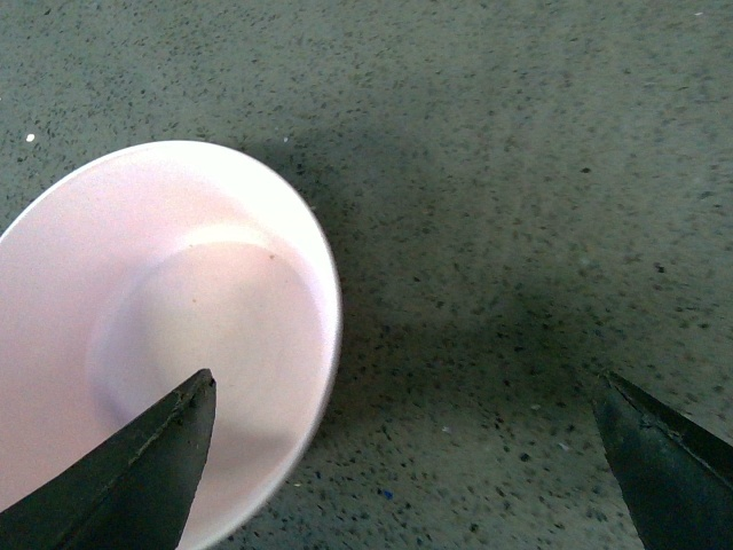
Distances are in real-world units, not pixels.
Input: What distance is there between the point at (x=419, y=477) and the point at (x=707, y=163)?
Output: 146 mm
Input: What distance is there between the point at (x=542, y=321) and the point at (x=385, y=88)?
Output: 113 mm
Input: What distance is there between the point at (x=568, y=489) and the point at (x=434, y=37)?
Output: 180 mm
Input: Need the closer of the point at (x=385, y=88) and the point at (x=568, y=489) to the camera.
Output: the point at (x=568, y=489)
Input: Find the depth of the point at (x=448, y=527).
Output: 134 mm
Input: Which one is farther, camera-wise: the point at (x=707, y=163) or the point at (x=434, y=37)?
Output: the point at (x=434, y=37)
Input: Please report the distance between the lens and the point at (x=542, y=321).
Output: 149 mm
